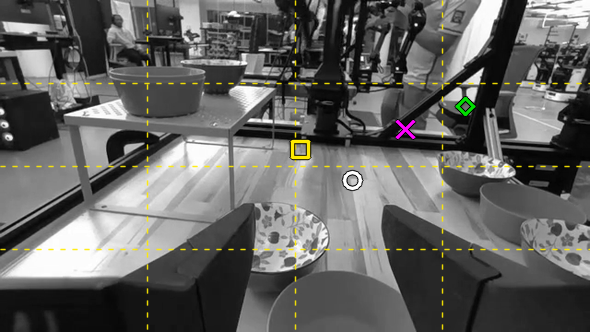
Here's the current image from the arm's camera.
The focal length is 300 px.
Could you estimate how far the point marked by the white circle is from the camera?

about 56.4 centimetres

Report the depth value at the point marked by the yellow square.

about 70.8 centimetres

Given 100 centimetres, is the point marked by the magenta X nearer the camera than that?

yes

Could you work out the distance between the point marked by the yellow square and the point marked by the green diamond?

about 47.9 centimetres

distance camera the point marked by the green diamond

about 81.1 centimetres

